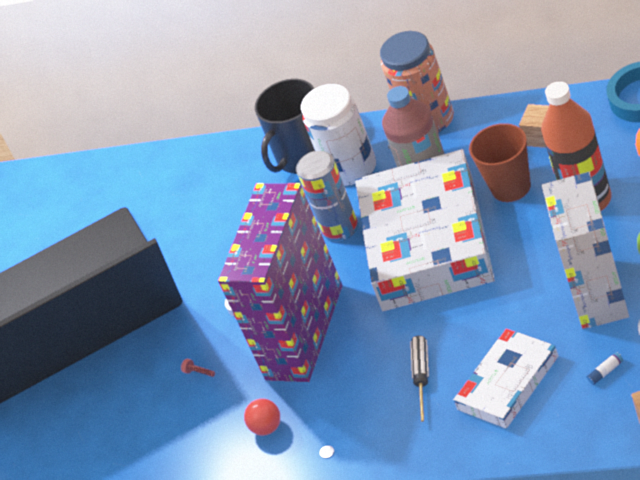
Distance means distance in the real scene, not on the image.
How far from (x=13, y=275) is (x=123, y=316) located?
264mm

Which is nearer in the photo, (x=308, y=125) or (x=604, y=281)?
(x=604, y=281)

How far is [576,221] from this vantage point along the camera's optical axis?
8.387 feet

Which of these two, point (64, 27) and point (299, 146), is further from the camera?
point (64, 27)

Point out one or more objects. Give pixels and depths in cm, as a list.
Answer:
- screwdriver (419, 366): 266.9 cm
- ball (262, 416): 265.8 cm

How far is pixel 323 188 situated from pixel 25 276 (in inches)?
19.28

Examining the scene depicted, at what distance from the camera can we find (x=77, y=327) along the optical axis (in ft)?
9.15

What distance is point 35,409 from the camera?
284.1 centimetres

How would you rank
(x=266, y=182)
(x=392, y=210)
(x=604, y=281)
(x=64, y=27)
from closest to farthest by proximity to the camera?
1. (x=604, y=281)
2. (x=392, y=210)
3. (x=266, y=182)
4. (x=64, y=27)

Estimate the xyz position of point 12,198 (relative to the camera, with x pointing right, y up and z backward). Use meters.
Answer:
(-0.468, 0.063, -3.160)

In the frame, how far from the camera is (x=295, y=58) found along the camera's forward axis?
10.594 ft

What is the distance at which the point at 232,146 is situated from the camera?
309.7 cm

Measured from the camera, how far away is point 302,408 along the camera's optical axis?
270.4 cm

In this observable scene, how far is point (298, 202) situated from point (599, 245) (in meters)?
0.40

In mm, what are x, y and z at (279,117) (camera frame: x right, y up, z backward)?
(-59, 179, -3041)

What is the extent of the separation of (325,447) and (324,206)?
367 millimetres

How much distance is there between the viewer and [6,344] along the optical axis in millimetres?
2723

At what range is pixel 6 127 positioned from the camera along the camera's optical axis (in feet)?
11.19
